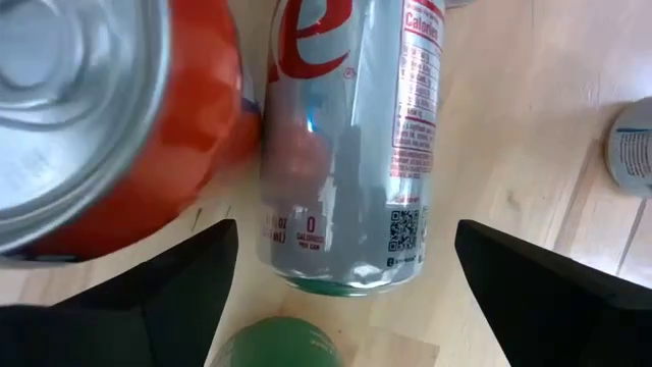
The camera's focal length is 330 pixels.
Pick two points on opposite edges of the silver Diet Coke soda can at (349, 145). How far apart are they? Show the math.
Real size ≈ 5.8 cm
Endpoints: (264, 140), (433, 150)
Apparent size = √((433 - 264)² + (150 - 140)²) = 169 px
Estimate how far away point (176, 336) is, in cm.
7.0
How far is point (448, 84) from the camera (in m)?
0.167
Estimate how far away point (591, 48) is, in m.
0.177
